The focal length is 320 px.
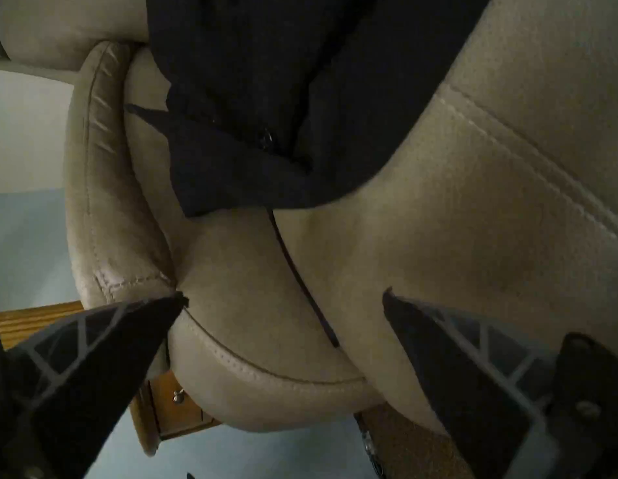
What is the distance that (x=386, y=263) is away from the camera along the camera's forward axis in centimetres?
14.9

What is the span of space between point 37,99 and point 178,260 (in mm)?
1145

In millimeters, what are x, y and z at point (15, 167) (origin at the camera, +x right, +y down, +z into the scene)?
(-1146, -266, 1006)

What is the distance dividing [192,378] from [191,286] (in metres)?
0.081

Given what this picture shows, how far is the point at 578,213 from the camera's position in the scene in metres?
0.088

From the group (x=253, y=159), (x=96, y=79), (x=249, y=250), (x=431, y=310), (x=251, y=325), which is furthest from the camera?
(x=96, y=79)

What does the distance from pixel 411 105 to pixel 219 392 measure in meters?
0.217

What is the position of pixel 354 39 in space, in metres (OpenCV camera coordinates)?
(0.020, -0.080, 0.120)

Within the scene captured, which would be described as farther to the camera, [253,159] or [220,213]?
[220,213]

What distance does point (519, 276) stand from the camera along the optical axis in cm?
10.8

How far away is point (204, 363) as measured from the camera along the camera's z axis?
0.208 meters

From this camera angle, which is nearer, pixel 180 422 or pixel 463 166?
pixel 463 166

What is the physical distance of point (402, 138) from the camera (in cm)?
12.3

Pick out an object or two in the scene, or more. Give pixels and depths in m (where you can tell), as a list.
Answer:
- cord (300, 280)
- jacket (274, 32): 0.123 m

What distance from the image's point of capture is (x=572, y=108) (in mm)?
78

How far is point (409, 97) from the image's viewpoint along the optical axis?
0.114 metres

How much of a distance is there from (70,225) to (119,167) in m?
0.065

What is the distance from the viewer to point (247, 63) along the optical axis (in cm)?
15.3
